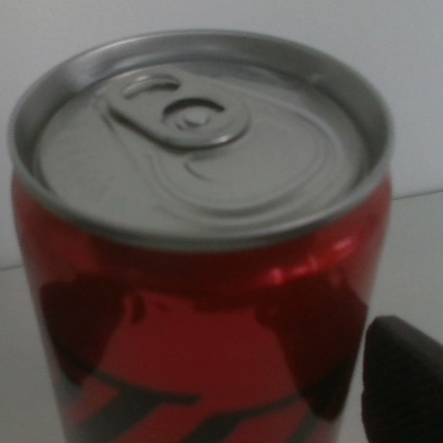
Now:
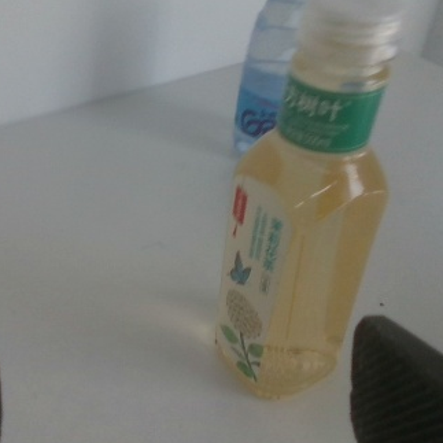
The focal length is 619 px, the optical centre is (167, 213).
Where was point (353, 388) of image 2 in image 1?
on the gripper
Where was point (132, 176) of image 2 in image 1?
out of view
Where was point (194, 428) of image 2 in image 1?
out of view
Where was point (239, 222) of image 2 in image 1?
out of view
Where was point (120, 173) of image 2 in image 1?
out of view
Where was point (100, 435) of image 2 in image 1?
out of view
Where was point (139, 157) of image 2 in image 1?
out of view
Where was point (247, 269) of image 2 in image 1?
out of view
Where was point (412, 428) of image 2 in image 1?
on the gripper
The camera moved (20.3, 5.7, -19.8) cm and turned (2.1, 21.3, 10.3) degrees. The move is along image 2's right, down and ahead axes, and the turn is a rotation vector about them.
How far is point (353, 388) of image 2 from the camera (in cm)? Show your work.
Match in image 1: it moves with the camera, so can't triangulate
Estimated depth ≈ 11.9 cm
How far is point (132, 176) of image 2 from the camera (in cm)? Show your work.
Match in image 1: out of view, so can't triangulate
Estimated depth ≈ 51.4 cm
